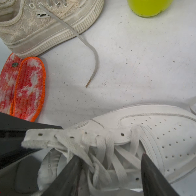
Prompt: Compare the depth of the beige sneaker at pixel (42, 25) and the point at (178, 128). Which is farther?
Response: the beige sneaker at pixel (42, 25)

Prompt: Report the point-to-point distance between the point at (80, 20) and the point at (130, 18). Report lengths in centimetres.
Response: 11.4 centimetres

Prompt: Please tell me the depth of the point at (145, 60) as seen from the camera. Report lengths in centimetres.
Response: 20.8 centimetres

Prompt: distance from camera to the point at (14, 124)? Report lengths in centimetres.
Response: 11.1 centimetres

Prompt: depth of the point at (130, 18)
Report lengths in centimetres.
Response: 24.8 centimetres

